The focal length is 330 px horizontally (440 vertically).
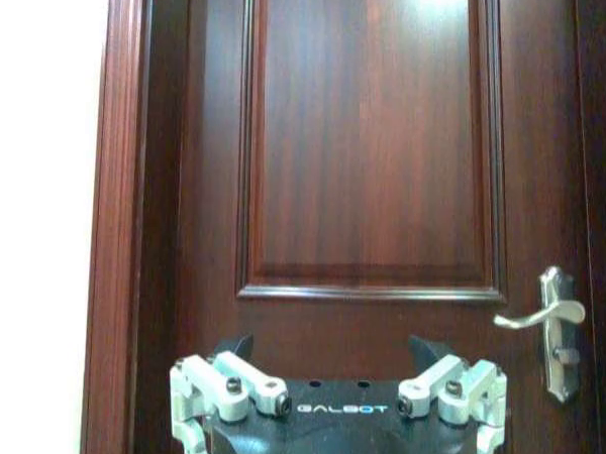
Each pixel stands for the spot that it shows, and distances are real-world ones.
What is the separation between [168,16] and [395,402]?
64.0 centimetres

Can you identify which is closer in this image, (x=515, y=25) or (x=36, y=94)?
(x=515, y=25)

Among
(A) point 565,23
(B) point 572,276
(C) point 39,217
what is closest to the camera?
(B) point 572,276

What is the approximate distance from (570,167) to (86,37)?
0.83 meters

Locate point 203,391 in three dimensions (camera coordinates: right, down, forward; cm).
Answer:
(-4.3, 5.4, 14.2)

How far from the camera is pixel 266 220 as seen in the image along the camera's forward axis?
0.59 m

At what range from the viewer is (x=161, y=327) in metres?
0.56

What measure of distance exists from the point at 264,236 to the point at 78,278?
306mm

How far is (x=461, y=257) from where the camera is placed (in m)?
0.52

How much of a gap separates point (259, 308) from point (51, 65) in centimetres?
49.5

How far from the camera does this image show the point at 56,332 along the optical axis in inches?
21.41

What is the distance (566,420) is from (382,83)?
48.9 centimetres

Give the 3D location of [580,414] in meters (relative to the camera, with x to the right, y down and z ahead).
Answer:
(0.410, 0.208, 0.462)

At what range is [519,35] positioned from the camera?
53.1 centimetres

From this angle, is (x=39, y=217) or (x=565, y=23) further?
(x=39, y=217)

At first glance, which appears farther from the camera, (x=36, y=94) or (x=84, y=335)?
(x=36, y=94)

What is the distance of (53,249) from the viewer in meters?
0.56

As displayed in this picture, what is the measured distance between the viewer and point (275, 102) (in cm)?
60.7

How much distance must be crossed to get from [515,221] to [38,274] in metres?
0.79

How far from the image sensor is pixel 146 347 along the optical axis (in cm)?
53.0

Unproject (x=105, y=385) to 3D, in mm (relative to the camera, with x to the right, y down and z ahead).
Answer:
(-297, 180, 500)

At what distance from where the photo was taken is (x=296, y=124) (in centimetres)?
59.5

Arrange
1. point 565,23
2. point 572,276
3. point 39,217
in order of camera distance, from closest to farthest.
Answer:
point 572,276 → point 565,23 → point 39,217
